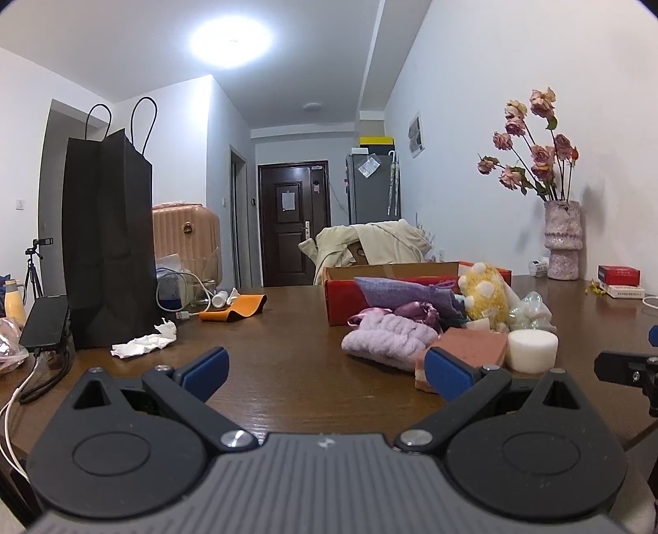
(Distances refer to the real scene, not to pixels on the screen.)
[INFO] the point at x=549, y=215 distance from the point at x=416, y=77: 6.6 ft
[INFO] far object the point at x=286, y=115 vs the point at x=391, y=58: The point at x=286, y=115
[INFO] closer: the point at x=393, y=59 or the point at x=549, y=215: The point at x=549, y=215
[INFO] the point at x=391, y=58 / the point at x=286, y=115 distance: 7.0 ft
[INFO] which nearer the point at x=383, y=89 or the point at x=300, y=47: The point at x=300, y=47
